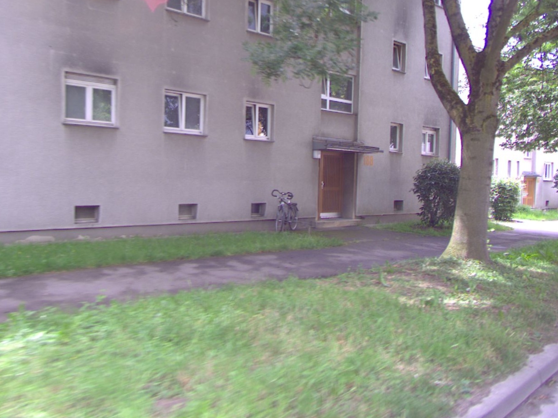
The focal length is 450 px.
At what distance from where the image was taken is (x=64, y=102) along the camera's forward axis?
29.0 feet

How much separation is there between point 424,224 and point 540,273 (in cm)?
807

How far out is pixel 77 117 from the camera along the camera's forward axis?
9.20m

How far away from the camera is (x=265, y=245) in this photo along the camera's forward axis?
9307mm

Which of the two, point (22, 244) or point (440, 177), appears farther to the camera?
point (440, 177)

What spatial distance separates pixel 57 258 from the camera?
6.83 m

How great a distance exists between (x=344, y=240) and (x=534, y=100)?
888cm

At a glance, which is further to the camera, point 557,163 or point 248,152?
point 557,163

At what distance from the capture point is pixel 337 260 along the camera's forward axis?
8.62 metres

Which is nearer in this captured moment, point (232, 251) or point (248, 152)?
point (232, 251)

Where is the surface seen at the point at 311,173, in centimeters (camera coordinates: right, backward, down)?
(95, -1373, -102)

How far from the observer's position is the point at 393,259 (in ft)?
29.5

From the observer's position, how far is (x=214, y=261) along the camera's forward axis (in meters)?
7.73

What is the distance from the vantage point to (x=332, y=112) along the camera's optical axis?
47.0 feet

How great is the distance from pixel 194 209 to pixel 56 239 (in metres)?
3.67

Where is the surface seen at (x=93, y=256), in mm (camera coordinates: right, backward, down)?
(-2975, -7031, 744)

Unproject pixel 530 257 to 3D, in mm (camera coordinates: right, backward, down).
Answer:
(4574, -8976, 842)

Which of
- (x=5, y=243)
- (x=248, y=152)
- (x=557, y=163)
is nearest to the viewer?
(x=5, y=243)

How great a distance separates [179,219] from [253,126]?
3353 millimetres

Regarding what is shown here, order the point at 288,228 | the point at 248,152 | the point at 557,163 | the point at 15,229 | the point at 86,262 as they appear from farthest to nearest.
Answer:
1. the point at 557,163
2. the point at 288,228
3. the point at 248,152
4. the point at 15,229
5. the point at 86,262

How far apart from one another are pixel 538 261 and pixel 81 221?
889cm

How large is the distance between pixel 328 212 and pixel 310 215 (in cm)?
138

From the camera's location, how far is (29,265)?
20.8 feet
